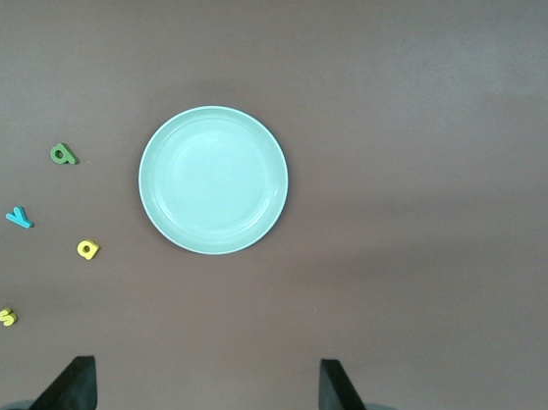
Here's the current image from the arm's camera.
In this picture, how far from the camera is the green plate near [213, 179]? Report lengths in mm. 525
Measure how far the green plate sits above or below the gripper's centerline in the wrist view. Report lengths in mm. up: 85
